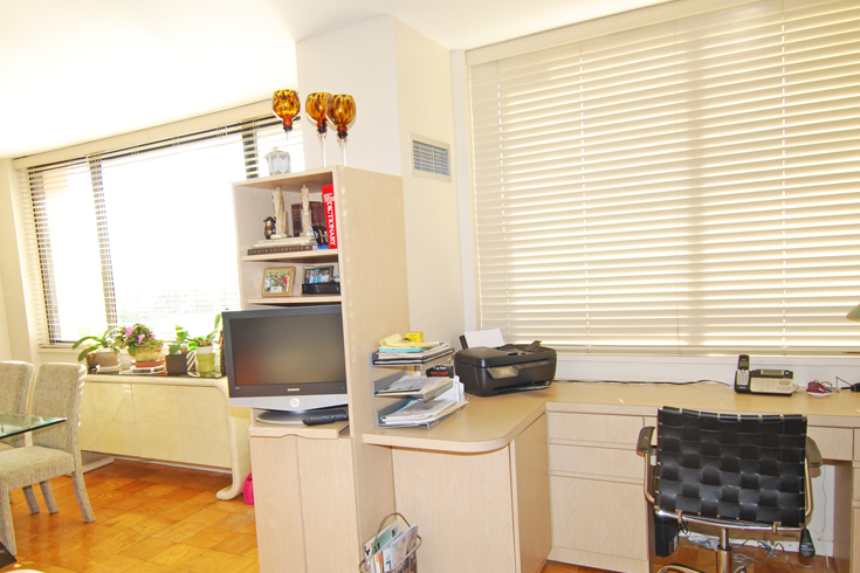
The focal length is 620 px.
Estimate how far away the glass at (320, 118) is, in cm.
267.5
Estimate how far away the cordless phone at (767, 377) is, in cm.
272.5
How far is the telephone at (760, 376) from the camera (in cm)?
272.5
